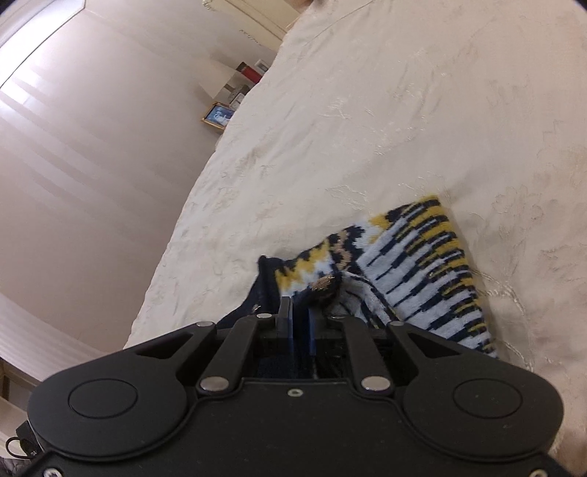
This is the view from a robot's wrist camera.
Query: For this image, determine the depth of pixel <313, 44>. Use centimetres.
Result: 56.3 centimetres
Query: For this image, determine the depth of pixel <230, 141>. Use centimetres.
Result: 63.1 centimetres
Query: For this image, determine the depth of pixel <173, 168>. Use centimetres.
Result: 124.3 centimetres
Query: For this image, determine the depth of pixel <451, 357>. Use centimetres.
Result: 6.2 centimetres
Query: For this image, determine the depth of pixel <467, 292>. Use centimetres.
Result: 11.5 centimetres
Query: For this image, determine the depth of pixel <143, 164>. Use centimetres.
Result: 115.1 centimetres
